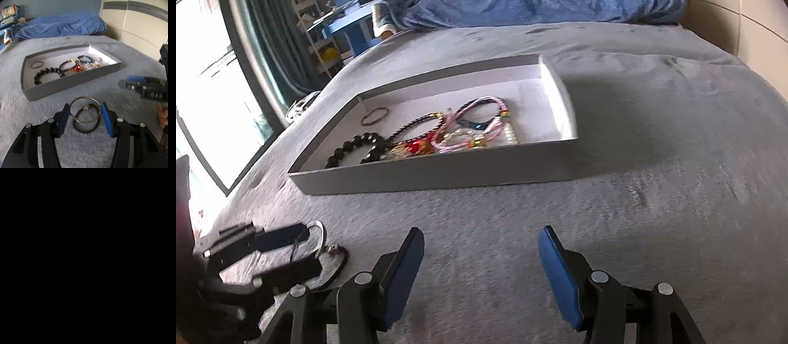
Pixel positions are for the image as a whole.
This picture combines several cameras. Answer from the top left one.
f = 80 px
### Compute the depth of the grey tray @ (72, 82) in camera coordinates. Report lengths in cm. No need to be exact.
17

### depth of the point at (86, 131)
Report lengths in cm. No need to be exact.
11

### Camera-to-point at (90, 131) range in cm? No need to be exact.
11

